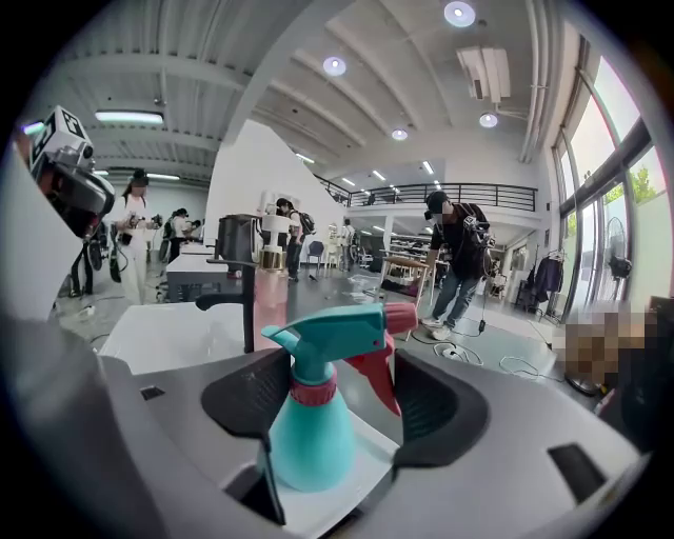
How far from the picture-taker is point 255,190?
11.324ft

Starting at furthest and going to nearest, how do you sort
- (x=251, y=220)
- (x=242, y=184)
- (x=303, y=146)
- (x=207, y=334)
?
(x=303, y=146), (x=242, y=184), (x=251, y=220), (x=207, y=334)

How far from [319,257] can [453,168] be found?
236.82 inches

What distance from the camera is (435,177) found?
19.918 ft

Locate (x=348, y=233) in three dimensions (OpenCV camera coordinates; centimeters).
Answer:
(18.4, -123.2, 529.5)

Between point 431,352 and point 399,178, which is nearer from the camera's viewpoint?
point 431,352

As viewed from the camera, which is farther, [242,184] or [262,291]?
[242,184]

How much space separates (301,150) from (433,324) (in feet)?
28.855

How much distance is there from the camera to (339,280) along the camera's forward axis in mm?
3782

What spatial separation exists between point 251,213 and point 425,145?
703.8 cm

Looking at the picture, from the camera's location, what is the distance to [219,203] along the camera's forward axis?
2.549 meters

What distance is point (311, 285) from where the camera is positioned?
117.49 inches

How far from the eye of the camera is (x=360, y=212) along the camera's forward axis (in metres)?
7.533

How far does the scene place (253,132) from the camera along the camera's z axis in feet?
9.080

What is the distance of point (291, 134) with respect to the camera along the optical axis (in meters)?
5.803

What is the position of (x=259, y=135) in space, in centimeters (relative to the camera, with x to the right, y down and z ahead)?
(-204.0, -330.9, 297.3)

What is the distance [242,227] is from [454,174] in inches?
275.80

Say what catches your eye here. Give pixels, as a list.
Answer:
- teal spray bottle (308, 427)
